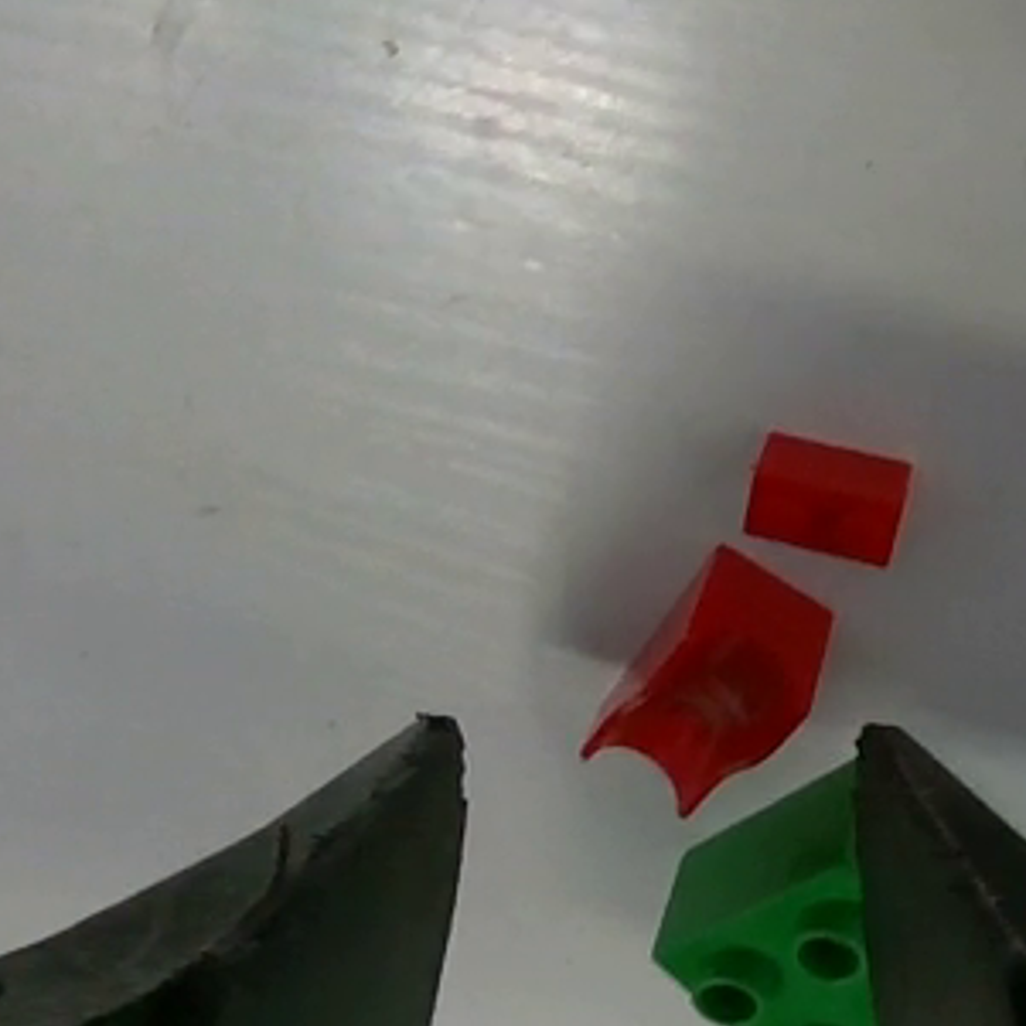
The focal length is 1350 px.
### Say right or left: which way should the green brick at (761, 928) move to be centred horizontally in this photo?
left

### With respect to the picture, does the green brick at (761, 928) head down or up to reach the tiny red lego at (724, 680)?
up

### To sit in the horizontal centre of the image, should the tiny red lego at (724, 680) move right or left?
left

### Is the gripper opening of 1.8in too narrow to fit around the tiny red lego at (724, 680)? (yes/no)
No

